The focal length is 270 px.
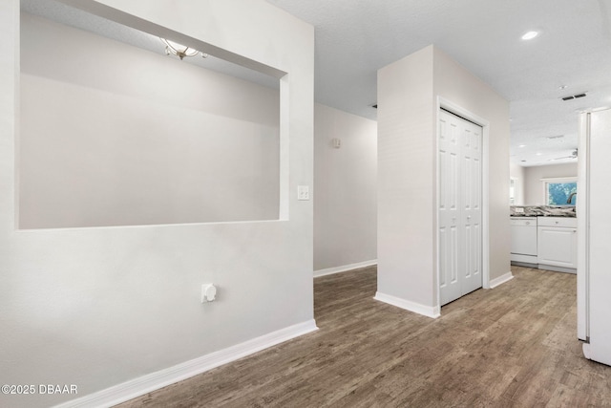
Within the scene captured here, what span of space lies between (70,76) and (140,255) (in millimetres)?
2007

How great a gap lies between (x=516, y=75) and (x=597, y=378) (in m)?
3.20

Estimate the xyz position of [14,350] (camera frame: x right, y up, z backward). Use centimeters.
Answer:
(-139, -70, -128)

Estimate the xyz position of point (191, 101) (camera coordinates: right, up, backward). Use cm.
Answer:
(-131, 118, -307)

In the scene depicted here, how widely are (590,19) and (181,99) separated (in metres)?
3.92

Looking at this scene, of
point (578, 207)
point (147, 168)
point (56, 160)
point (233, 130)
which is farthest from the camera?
point (233, 130)

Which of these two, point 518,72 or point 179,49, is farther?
point 518,72

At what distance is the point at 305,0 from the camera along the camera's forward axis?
210 cm

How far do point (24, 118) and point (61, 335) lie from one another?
1921 mm

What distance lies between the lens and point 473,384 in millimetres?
1646

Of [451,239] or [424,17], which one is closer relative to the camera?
[424,17]

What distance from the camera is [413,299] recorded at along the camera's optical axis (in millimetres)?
2811

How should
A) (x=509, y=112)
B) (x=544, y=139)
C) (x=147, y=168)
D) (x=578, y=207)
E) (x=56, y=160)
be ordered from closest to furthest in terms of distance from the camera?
(x=578, y=207) → (x=56, y=160) → (x=147, y=168) → (x=509, y=112) → (x=544, y=139)

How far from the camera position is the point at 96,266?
1460 mm

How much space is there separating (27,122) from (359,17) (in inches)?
115

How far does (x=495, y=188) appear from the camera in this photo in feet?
12.1

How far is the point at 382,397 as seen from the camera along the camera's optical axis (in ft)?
5.07

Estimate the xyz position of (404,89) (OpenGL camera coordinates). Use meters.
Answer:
(1.08, 1.25, -2.92)

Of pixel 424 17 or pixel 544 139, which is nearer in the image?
pixel 424 17

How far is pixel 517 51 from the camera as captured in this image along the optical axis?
2.77 m

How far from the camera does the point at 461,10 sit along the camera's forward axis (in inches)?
86.8

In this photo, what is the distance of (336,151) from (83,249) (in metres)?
3.62

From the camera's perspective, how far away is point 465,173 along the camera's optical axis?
326cm
